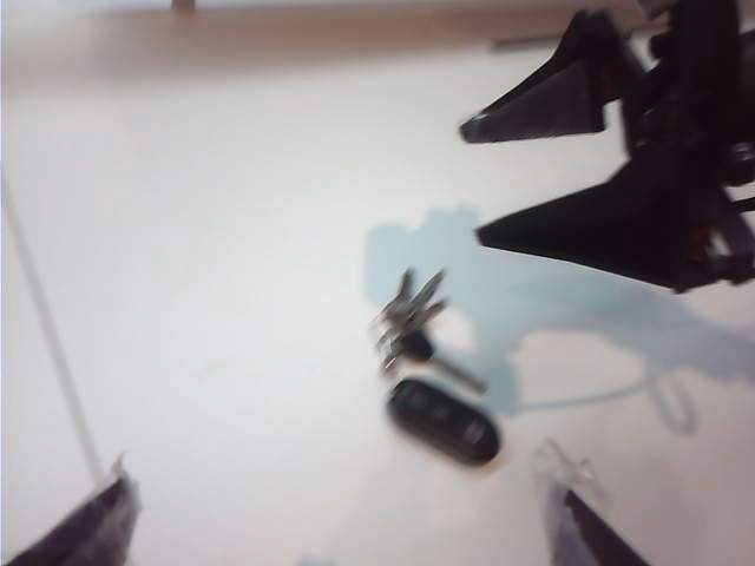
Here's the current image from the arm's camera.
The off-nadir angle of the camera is 41°.
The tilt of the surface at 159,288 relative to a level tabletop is 0°.
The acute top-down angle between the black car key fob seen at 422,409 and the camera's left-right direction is 27°.
